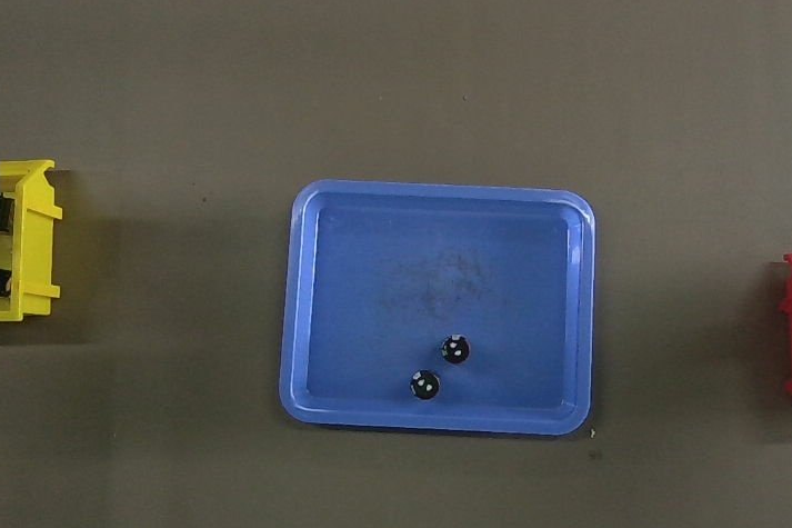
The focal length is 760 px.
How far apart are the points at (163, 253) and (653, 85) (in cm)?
59.2
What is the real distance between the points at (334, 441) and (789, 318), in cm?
51.5
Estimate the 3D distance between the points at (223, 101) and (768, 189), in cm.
63.4
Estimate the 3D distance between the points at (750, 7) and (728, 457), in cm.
51.7
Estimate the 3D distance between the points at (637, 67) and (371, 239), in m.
0.367
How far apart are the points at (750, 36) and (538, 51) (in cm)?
24.9
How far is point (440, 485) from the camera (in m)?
0.831
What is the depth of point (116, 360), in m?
0.840
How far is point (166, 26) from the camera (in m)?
0.886
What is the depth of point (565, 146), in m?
0.875
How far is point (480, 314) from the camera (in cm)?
84.6
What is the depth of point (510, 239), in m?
0.857
